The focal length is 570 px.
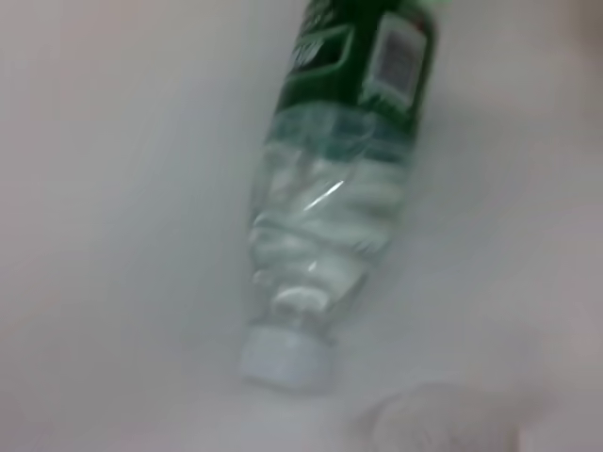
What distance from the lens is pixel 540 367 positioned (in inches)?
8.97

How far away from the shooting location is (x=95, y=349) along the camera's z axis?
0.782 ft

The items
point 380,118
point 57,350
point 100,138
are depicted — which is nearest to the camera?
point 380,118

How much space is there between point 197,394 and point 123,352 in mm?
36

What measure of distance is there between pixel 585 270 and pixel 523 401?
2.43 inches

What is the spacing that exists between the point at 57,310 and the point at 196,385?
0.227 ft

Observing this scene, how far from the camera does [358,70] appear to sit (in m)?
0.211

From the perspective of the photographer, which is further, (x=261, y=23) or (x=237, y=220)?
(x=261, y=23)

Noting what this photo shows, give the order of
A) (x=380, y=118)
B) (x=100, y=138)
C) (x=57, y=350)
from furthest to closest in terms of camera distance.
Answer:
(x=100, y=138), (x=57, y=350), (x=380, y=118)

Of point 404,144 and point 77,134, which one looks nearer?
point 404,144

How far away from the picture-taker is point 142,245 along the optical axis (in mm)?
253

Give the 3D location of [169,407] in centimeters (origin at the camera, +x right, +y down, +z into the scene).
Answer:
(-5.5, 7.2, 22.9)

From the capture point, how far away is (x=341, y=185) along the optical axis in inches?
7.98

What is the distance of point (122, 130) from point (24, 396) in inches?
4.93

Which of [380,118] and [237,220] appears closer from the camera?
[380,118]

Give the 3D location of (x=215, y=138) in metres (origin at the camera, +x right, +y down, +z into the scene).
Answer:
(-0.044, -0.042, 0.271)

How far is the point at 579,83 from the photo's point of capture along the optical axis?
27.5 centimetres

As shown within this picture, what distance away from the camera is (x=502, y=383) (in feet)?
0.742

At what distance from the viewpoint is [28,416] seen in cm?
23.0

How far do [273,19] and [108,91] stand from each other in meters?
0.091

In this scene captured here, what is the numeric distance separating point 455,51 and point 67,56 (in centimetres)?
19.5

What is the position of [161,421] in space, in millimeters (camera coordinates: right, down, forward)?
(-58, 77, 227)

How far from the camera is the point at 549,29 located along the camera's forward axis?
286mm
